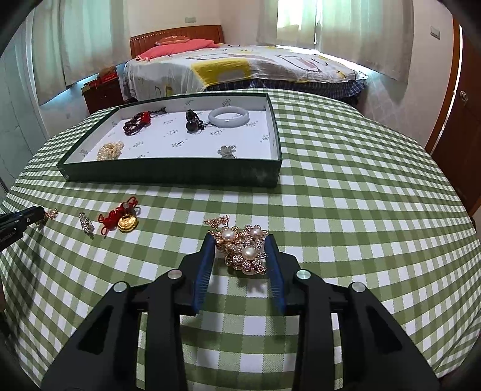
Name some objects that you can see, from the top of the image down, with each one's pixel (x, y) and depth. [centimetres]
- red pillow: [156, 51], 141.1 cm
- bed: [226, 67], 51.3 cm
- brown wooden nightstand: [107, 94], 144.1 cm
- white jade bangle: [236, 122], 27.2 cm
- black pendant: [194, 124], 26.4 cm
- dark red bead bracelet: [132, 127], 28.8 cm

